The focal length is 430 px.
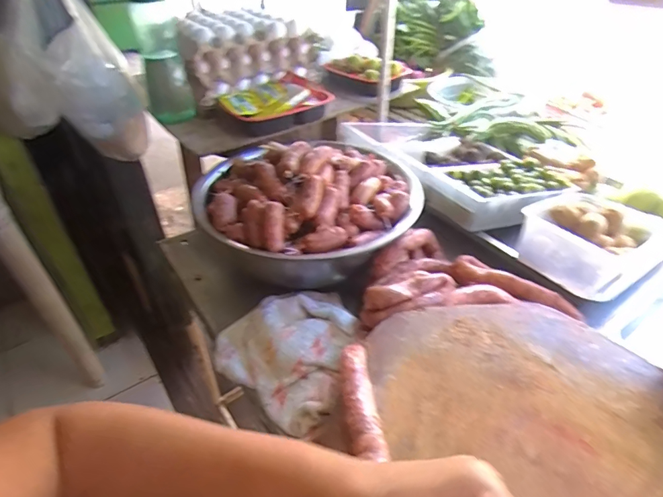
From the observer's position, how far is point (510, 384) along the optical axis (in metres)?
0.46

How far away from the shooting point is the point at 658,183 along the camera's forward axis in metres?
0.87

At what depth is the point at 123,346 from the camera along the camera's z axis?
1.41m

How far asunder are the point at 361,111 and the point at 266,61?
0.24 meters

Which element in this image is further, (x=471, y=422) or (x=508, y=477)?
(x=471, y=422)

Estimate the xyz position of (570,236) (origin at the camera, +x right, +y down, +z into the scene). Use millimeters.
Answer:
(356, -17, 634)

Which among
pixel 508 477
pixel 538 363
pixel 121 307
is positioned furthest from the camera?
pixel 121 307

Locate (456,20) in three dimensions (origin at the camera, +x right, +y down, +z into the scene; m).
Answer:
(0.379, -0.691, 1.290)

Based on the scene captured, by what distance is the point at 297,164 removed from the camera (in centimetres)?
66.2

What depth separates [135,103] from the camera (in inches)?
36.02

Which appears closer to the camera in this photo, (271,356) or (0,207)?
(271,356)

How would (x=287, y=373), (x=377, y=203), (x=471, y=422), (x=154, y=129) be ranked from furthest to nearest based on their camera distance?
(x=154, y=129), (x=377, y=203), (x=287, y=373), (x=471, y=422)

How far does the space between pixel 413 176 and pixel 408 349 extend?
349 mm

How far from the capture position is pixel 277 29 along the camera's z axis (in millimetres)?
883

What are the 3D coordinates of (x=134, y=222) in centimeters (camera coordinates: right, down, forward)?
(-56.6, -7.4, 122.1)

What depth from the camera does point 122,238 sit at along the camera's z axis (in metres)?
1.24

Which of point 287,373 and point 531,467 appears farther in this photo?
point 287,373

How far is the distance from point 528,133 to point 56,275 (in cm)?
133.1

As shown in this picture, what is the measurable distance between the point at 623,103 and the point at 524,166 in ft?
2.12

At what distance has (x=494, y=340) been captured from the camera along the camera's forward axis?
1.653 feet

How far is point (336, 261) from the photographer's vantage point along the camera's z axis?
0.65 meters

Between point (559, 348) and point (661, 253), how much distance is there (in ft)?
1.22

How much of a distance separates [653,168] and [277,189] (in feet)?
2.78
